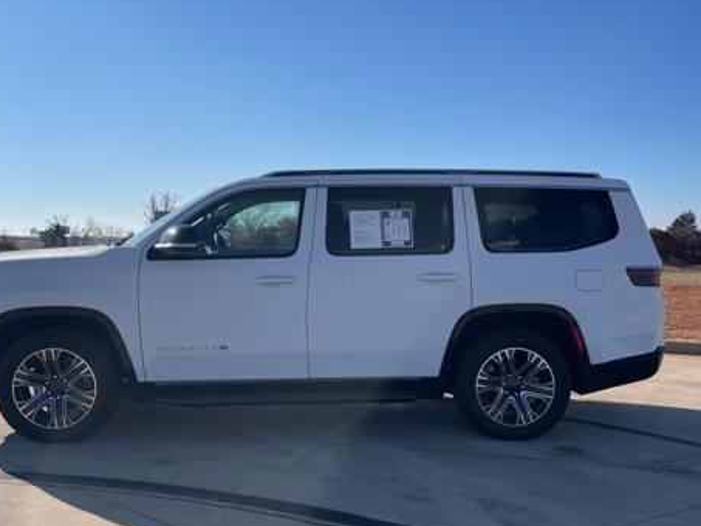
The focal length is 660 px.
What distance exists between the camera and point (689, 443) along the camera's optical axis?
17.2 ft

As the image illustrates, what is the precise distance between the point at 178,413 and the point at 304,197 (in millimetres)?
2393

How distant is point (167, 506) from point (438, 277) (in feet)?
8.14

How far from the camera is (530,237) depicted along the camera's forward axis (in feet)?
17.1

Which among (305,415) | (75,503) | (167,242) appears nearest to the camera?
(75,503)

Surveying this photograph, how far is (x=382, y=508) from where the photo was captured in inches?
152

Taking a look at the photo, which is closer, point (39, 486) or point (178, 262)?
point (39, 486)

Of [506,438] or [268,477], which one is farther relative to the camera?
[506,438]

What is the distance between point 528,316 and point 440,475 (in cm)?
151

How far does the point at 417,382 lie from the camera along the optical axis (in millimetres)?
5035

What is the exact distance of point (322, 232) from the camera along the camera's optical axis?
16.5ft

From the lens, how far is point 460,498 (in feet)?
13.2

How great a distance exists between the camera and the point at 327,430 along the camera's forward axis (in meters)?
5.41

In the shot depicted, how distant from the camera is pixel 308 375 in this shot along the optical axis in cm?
494

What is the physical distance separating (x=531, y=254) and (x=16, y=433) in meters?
4.35

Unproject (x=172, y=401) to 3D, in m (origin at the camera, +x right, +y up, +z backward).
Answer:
(-1.33, -1.03, -4.87)

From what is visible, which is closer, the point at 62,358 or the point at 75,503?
the point at 75,503

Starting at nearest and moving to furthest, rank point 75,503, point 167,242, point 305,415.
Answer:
point 75,503
point 167,242
point 305,415

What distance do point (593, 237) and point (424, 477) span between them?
2307 mm

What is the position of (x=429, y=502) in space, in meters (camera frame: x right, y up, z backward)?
(0.48, -1.44, -3.97)

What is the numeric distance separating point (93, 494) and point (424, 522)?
2040 mm

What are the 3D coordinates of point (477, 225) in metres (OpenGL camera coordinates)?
(0.97, 0.29, -5.15)

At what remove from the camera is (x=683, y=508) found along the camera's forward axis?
13.0 feet
